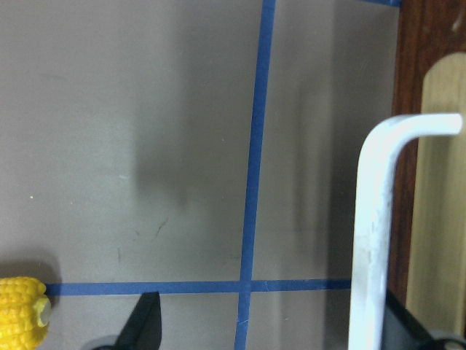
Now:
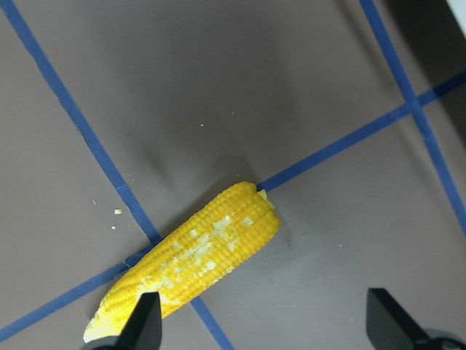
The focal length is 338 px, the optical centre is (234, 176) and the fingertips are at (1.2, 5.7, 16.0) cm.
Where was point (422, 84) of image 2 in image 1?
[263, 273]
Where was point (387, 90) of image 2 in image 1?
[230, 262]
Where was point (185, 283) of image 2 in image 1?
out of view
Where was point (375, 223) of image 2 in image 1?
out of view
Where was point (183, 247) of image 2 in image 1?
out of view
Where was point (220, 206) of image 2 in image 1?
out of view
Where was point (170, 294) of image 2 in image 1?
out of view
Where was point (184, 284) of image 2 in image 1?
out of view
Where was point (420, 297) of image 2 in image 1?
out of view
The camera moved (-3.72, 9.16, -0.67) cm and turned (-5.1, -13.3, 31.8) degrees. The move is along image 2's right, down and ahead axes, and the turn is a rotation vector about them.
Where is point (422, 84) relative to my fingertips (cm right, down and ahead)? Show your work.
In image 1: (263, 273)
Lens distortion: small
Without the rotation = (263, 273) rotated by (5.1, 13.3, -31.8) degrees = (382, 195)
Parallax in y = 195 - 84 = 111 px
Pixels from centre = 195 - 176 = 19 px
Depth = (focal length · move down - pixels from centre · move ahead) / parallax = (338 · 9.16 - 19 · (-0.67)) / 111 = (3096.08 - (-12.73)) / 111 = 3108.81 / 111 = 28.0 cm
Right of the camera = (x - centre x) · depth / focal length = (422 - 234) · 28.0 / 338 = 15.6 cm
Down from the camera = (y - centre y) · depth / focal length = (84 - 176) · 28.0 / 338 = -7.6 cm
Offset = (right, down, depth) - fingertips = (15.6, -7.6, 28.0) - (1.2, 5.7, 16.0) = (14.4, -13.3, 12.0) cm
Between the fingers? no
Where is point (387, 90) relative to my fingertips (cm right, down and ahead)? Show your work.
In image 1: (230, 262)
Lens distortion: small
Without the rotation = (230, 262) rotated by (5.1, 13.3, -31.8) degrees = (344, 202)
Parallax in y = 202 - 90 = 112 px
Pixels from centre = 202 - 176 = 26 px
Depth = (focal length · move down - pixels from centre · move ahead) / parallax = (338 · 9.16 - 26 · (-0.67)) / 112 = (3096.08 - (-17.42)) / 112 = 3113.5 / 112 = 27.8 cm
Right of the camera = (x - centre x) · depth / focal length = (387 - 234) · 27.8 / 338 = 12.6 cm
Down from the camera = (y - centre y) · depth / focal length = (90 - 176) · 27.8 / 338 = -7.1 cm
Offset = (right, down, depth) - fingertips = (12.6, -7.1, 27.8) - (1.2, 5.7, 16.0) = (11.4, -12.8, 11.8) cm
Between the fingers? no
